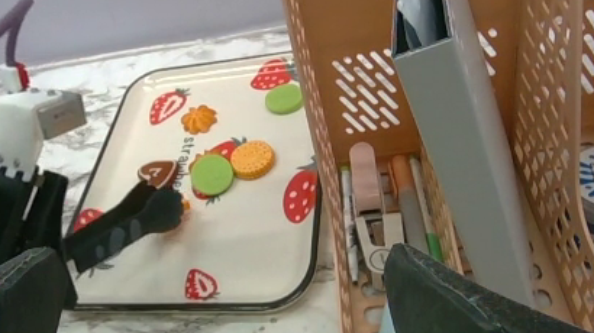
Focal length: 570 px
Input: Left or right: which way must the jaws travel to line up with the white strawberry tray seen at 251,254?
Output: right
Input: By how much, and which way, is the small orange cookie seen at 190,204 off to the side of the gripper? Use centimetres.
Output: 4.5 cm left
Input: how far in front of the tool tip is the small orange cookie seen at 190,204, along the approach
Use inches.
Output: 11.2 in
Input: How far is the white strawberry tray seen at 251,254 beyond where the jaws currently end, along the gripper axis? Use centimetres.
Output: 21.1 cm
